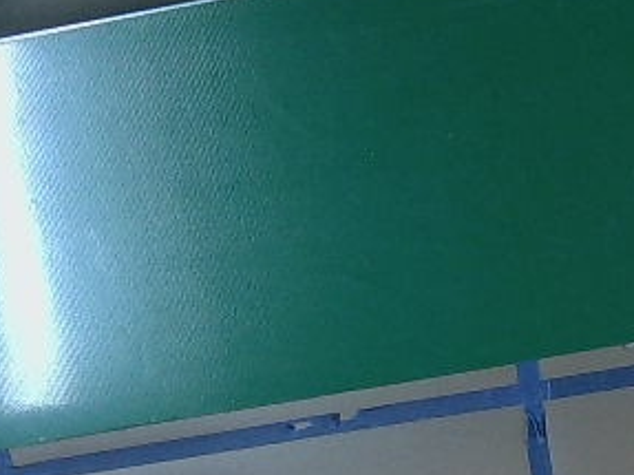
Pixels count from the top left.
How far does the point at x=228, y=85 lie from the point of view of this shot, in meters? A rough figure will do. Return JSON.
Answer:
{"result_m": 0.37}
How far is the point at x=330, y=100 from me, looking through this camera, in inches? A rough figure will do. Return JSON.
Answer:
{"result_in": 14}
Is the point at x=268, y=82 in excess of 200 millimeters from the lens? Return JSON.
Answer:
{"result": true}
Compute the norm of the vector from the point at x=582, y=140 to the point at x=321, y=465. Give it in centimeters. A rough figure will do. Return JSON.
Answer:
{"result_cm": 20}
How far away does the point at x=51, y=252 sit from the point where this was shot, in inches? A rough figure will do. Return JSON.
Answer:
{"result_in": 15}
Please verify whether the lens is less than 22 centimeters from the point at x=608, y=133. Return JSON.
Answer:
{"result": false}
